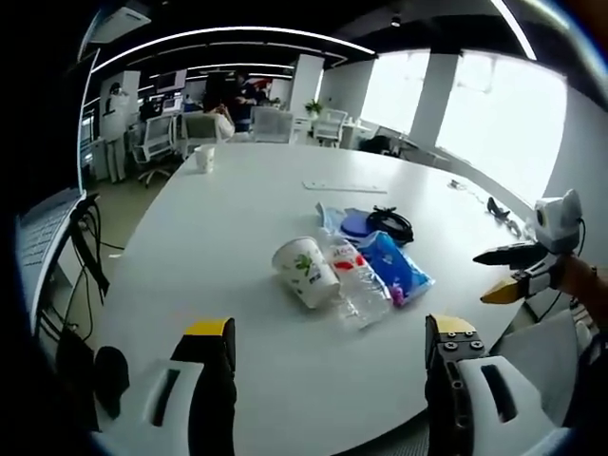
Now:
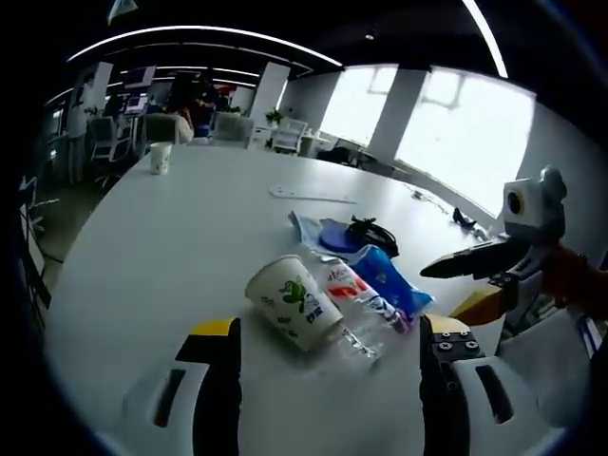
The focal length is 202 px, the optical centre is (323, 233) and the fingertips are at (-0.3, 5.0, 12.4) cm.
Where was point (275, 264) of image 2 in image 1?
[293, 242]
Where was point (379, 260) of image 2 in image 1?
[386, 244]
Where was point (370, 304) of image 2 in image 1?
[365, 276]
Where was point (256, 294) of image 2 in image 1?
[278, 263]
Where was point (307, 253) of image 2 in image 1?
[324, 236]
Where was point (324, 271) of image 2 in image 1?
[332, 249]
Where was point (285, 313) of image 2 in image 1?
[296, 276]
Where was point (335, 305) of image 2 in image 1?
[335, 274]
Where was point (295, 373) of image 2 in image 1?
[301, 323]
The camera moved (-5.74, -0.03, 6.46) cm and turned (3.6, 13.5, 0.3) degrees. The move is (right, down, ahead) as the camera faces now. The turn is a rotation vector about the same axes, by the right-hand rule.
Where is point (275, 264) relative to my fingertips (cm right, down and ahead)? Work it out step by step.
Same point in image 1: (293, 242)
Lens distortion: small
With the camera's turn undone = (293, 242) rotated by (-3.6, -13.5, -0.3) degrees = (241, 256)
Disparity in x = 241 - 275 = -34 px
Pixels from centre = 241 - 323 = -82 px
Depth = (focal length × move right - pixels from centre × move ahead) / disparity = (202 × (-5.74) - (-82) × 6.46) / (-34) = (-1159.48 - (-529.72)) / (-34) = -629.76 / (-34) = 18.5 cm
Right of the camera ≈ -4.6 cm
Down from the camera ≈ 2.9 cm
Offset = (right, down, depth) - fingertips = (-4.6, 2.9, 18.5) - (-0.3, 5.0, 12.4) = (-4.3, -2.1, 6.1) cm
Between the fingers? no
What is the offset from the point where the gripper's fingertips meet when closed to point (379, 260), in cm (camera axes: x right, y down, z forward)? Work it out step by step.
Same point in image 1: (386, 244)
Lens distortion: small
With the camera's turn undone = (386, 244) rotated by (-3.6, -13.5, -0.3) degrees = (337, 256)
Disparity in x = 337 - 379 = -42 px
Pixels from centre = 337 - 323 = 14 px
Depth = (focal length × move right - pixels from centre × move ahead) / disparity = (202 × (-5.74) - 14 × 6.46) / (-42) = (-1159.48 - 90.44) / (-42) = -1249.92 / (-42) = 29.8 cm
Right of the camera ≈ 8.5 cm
Down from the camera ≈ 4.1 cm
Offset = (right, down, depth) - fingertips = (8.5, 4.1, 29.8) - (-0.3, 5.0, 12.4) = (8.8, -0.9, 17.4) cm
Between the fingers? no
